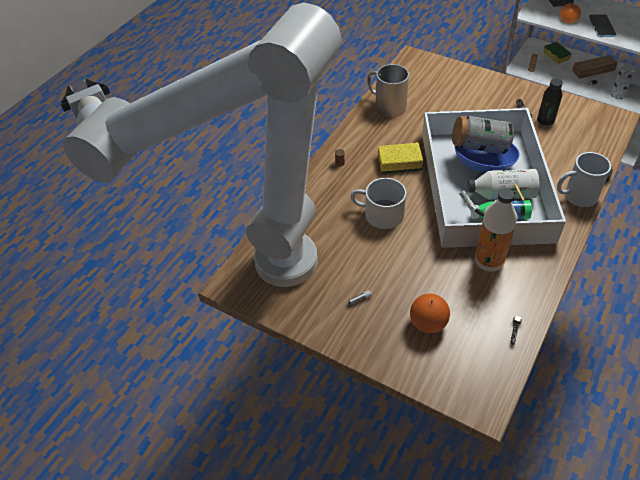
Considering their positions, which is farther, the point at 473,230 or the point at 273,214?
the point at 473,230

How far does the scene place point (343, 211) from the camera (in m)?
1.592

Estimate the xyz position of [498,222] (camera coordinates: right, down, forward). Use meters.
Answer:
(0.358, -0.035, 1.348)

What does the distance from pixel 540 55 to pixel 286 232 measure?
6.433ft

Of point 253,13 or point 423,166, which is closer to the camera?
point 423,166

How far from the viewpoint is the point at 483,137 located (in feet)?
5.201

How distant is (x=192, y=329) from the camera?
7.662ft

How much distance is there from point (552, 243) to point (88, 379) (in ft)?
5.069

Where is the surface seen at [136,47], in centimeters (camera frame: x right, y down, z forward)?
(-94.0, -98.6, 343.7)

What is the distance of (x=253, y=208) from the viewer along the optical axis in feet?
8.827

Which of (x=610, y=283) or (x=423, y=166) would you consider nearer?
(x=423, y=166)

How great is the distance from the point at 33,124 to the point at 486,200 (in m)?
2.304

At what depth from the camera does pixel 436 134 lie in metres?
1.747

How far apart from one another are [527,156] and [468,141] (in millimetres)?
195

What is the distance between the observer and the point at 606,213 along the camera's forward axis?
2.604 meters

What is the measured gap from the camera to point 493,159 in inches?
65.70

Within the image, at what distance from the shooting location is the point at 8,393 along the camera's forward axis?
2204mm
